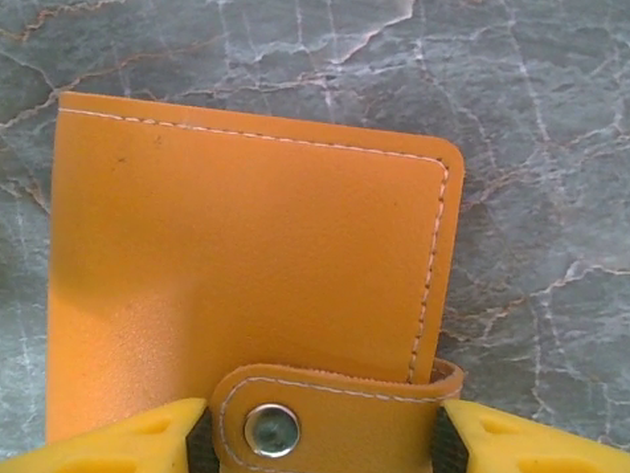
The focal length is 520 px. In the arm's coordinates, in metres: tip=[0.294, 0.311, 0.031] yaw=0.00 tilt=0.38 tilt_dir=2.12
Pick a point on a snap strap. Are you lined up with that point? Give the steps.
Snap strap: pixel (348, 435)
Spot straight below the gripper: (327, 423)
Error right in the picture ≈ 0.005 m
Error up in the picture ≈ 0.001 m
Picture right, in the arm's axes = (cos(yaw), sin(yaw)) = (cos(0.00), sin(0.00)) = (1.000, 0.000)
Picture up, in the arm's axes = (-sin(yaw), cos(yaw)) = (0.000, 1.000)
Move = error right * picture right + error up * picture up = 0.005 * (1.000, 0.000) + 0.001 * (0.000, 1.000) = (0.005, 0.001) m
Target = tip + move = (0.294, 0.311) + (0.005, 0.001) = (0.299, 0.312) m
Distance to move = sqrt(0.005^2 + 0.001^2) = 0.005 m
Lined up (within 0.02 m)? 0.005 < 0.02, so yes
